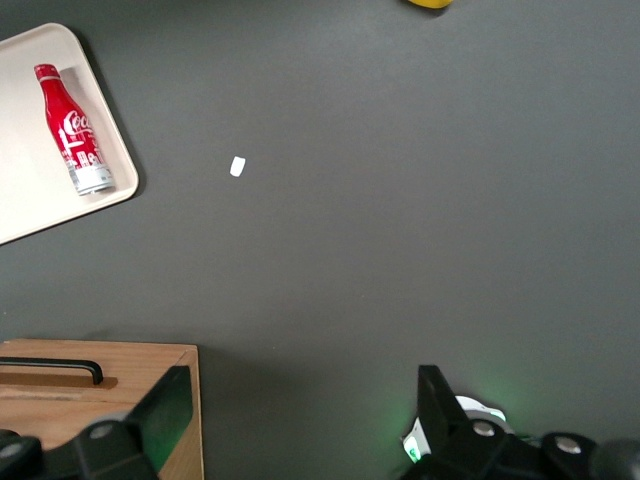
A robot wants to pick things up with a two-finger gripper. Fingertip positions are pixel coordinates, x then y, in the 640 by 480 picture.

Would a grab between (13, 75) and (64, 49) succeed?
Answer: No

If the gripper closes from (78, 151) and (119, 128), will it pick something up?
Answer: No

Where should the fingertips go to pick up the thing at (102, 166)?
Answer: [[49, 136], [97, 110]]

